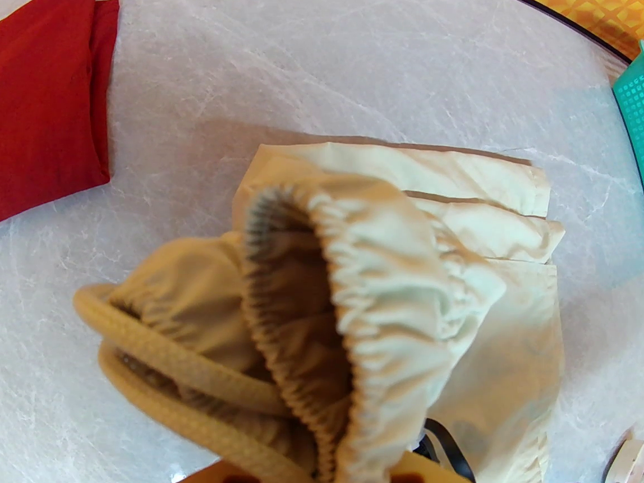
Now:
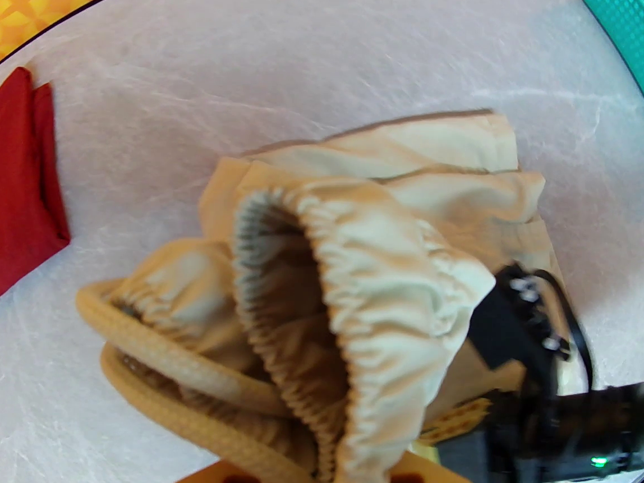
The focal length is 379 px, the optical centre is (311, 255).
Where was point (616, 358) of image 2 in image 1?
[589, 398]
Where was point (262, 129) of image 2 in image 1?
[354, 124]
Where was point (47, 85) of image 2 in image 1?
[116, 1]
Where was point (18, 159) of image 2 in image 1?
[67, 67]
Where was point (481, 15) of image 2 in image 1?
[538, 83]
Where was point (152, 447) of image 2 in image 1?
[160, 437]
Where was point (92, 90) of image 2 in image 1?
[171, 24]
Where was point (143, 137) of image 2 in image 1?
[225, 90]
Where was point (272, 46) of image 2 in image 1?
[372, 49]
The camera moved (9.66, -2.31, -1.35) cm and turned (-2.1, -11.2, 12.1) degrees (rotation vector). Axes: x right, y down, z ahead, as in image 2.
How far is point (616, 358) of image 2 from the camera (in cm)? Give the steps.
Same point in image 1: (589, 398)
Lens distortion: too large to triangulate
Depth by eye ~ 25.8 cm
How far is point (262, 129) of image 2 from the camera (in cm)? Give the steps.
Same point in image 1: (354, 124)
Lens distortion: small
Without the rotation = (354, 124) rotated by (2.1, 11.2, -12.1) degrees = (400, 89)
Disparity in x = 400 - 262 = 138 px
Pixels from centre = 400 - 311 = 89 px
Depth = (focal length * move right - pixels from centre * move ahead) / disparity = (379 * 9.66 - 89 * (-1.35)) / 138 = (3661.14 - (-120.15)) / 138 = 3781.29 / 138 = 27.4 cm
